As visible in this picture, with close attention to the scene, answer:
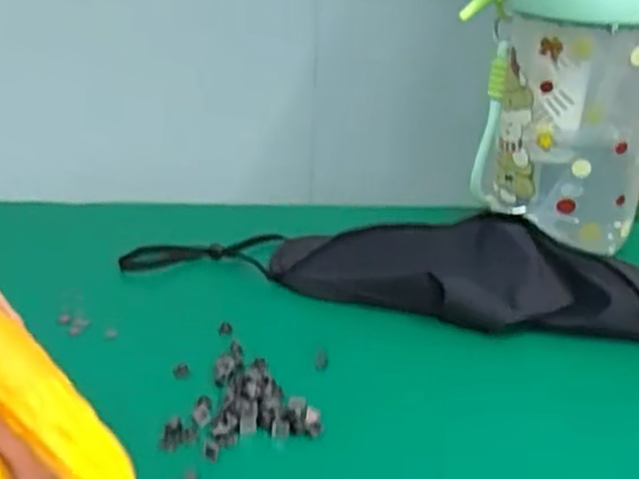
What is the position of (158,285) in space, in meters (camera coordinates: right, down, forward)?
(-0.083, 0.024, 0.390)

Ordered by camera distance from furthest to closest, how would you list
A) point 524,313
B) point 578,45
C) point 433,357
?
point 433,357 → point 578,45 → point 524,313

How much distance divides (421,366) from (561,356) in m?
0.084

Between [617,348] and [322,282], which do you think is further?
[617,348]

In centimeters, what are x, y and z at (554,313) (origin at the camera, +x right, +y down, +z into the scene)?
(10.7, 3.4, 33.6)

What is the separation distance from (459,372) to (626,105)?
171 mm

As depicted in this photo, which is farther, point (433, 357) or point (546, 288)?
point (433, 357)

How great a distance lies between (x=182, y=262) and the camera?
39.7 cm

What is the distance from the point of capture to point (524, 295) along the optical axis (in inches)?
13.28

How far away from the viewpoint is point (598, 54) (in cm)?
37.5

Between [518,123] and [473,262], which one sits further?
[518,123]

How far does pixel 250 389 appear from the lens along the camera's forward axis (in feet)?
0.951

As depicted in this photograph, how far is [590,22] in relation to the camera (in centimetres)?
36.1

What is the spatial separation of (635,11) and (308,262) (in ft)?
0.664

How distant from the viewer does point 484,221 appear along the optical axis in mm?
376

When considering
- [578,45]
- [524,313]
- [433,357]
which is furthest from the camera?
[433,357]

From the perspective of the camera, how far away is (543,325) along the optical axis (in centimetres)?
34.1

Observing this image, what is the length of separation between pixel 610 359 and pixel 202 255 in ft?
0.774

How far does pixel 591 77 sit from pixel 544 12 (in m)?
0.045

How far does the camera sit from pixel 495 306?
338mm

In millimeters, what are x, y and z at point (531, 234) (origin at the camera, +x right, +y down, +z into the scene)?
(106, -3, 370)

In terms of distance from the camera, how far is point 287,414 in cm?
27.5
